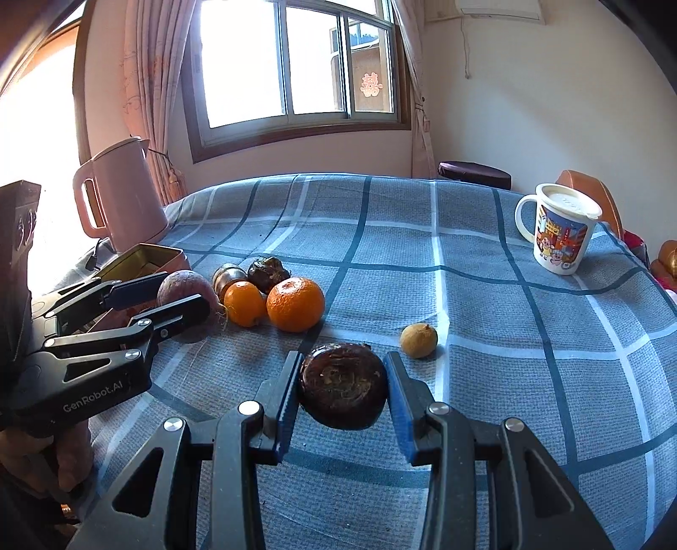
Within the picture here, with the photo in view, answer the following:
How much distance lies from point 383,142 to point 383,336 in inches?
80.00

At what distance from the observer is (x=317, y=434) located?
13.9cm

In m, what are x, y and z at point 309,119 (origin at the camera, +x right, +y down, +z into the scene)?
(-0.197, -1.077, 1.369)

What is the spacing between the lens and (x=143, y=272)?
12.28 inches

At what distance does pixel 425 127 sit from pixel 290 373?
2471mm

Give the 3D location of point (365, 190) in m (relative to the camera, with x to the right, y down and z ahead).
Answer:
(0.038, -0.158, 0.383)

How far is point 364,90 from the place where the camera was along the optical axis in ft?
5.227

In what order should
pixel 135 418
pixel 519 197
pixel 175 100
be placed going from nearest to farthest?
pixel 135 418
pixel 519 197
pixel 175 100

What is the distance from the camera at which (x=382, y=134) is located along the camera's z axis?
5.774 feet

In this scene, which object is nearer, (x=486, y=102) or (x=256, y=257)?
(x=256, y=257)

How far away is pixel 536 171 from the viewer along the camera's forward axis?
1580mm

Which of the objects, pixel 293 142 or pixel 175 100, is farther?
pixel 293 142

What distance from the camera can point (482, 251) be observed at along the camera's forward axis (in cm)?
30.0

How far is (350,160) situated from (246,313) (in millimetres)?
1733

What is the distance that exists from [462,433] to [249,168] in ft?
4.673

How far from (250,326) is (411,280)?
162 mm

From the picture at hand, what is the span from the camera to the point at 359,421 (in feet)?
0.315

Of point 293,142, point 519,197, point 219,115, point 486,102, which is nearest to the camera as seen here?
point 519,197

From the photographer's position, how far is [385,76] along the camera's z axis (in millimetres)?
1645

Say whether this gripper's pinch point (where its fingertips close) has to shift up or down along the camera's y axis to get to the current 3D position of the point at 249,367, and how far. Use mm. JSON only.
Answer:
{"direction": "down", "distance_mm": 21}

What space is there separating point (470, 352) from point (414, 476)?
10.3cm

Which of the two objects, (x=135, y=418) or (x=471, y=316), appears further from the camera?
(x=471, y=316)

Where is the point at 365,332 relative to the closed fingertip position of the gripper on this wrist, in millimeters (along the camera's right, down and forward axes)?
(18, -4, 77)

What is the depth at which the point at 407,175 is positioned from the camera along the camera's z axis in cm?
217.6

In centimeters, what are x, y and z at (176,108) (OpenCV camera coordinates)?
(-74.4, -82.6, 77.4)

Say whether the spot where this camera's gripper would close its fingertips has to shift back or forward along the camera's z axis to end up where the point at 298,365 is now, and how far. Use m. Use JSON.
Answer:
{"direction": "back", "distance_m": 0.022}

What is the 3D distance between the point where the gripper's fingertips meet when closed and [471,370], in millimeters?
99
